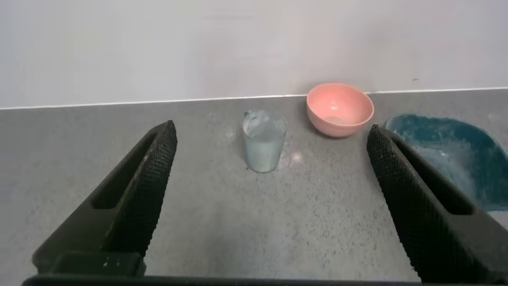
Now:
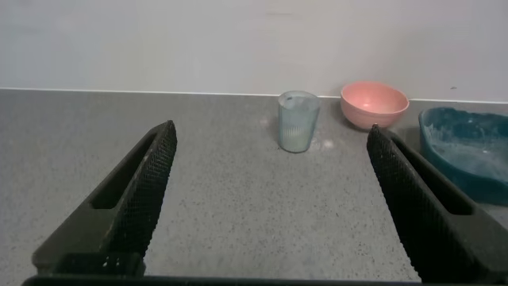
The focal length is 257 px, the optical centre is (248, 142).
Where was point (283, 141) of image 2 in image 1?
[251, 161]
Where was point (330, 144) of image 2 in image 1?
[299, 158]
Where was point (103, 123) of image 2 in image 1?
[51, 154]
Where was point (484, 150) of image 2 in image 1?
[442, 153]
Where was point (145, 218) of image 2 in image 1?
on the gripper
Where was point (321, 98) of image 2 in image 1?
[287, 97]
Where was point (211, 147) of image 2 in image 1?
[176, 174]
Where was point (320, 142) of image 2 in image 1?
[288, 156]
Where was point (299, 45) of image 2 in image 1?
[260, 47]
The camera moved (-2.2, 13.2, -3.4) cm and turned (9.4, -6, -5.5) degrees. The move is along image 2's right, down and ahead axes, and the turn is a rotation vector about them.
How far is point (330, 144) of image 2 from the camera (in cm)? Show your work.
In image 1: (299, 158)
Lens distortion: small
With the camera's turn undone = (299, 158) rotated by (-9.4, 6, 5.5) degrees = (325, 209)
Disparity in y = 209 − 144 = 65 px
Pixels from centre = 209 − 142 = 67 px
Depth = (focal length × move down − pixels from centre × move ahead) ÷ disparity = (257 × 13.2 − 67 × (-3.4)) ÷ 65 = (3392.4 − (-227.8)) ÷ 65 = 3620.2 ÷ 65 = 55.7 cm
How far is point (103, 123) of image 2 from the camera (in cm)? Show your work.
In image 1: (51, 154)
Lens distortion: small
With the camera's turn undone = (51, 154) rotated by (-9.4, 6, 5.5) degrees = (86, 178)
Disparity in y = 178 − 123 = 55 px
Pixels from centre = 178 − 142 = 36 px
Depth = (focal length × move down − pixels from centre × move ahead) ÷ disparity = (257 × 13.2 − 36 × (-3.4)) ÷ 55 = (3392.4 − (-122.4)) ÷ 55 = 3514.8 ÷ 55 = 63.9 cm
